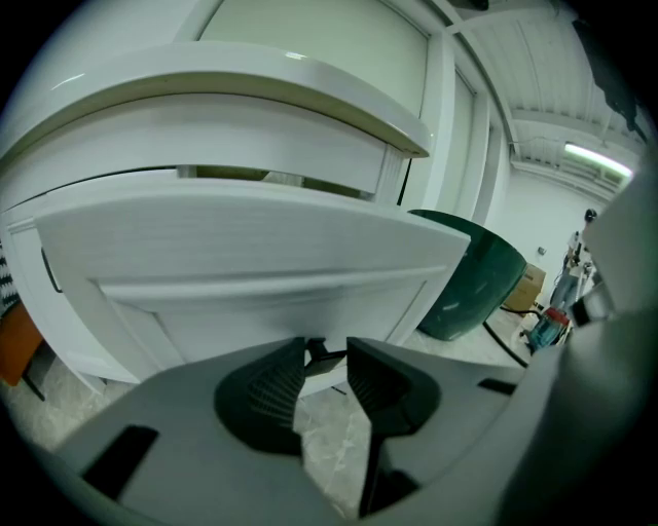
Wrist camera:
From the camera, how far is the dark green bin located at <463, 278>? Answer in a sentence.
The scene depth at the dark green bin located at <463, 278> is 20.6 in.
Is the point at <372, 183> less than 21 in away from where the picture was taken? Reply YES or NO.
YES
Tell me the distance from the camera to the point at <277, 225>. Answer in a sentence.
The point at <277, 225> lies at roughly 2.7 in from the camera.
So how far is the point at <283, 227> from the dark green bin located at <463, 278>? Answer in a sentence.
Between the point at <283, 227> and the dark green bin located at <463, 278>, the distance is 29.2 in.
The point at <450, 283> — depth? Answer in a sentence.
The point at <450, 283> appears at a camera distance of 22.9 in.
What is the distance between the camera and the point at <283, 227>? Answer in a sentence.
The z-distance from the camera to the point at <283, 227> is 2.8 in.
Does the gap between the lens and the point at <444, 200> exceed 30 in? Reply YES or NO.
YES
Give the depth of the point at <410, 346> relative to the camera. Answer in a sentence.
From the viewpoint of this photo, the point at <410, 346> is 29.2 in away.
